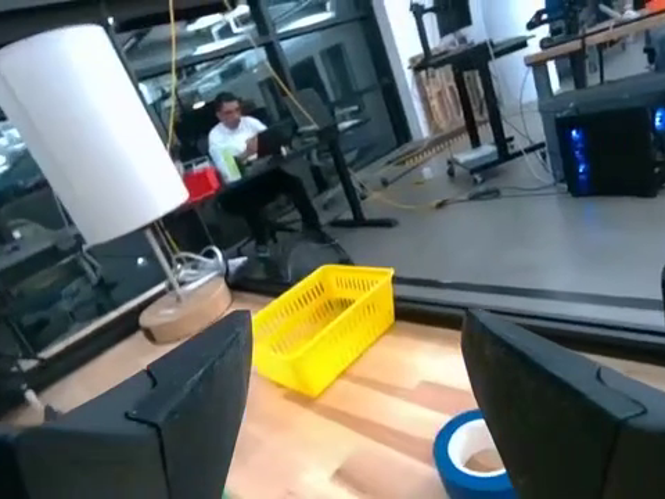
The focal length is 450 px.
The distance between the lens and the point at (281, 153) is 307.1 centimeters.
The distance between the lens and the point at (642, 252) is 196.1 centimeters.
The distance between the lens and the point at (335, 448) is 34.3 centimeters.
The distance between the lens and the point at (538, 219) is 263.8 centimeters.
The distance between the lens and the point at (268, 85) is 416.6 centimeters.
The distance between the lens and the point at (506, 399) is 8.6 centimeters.
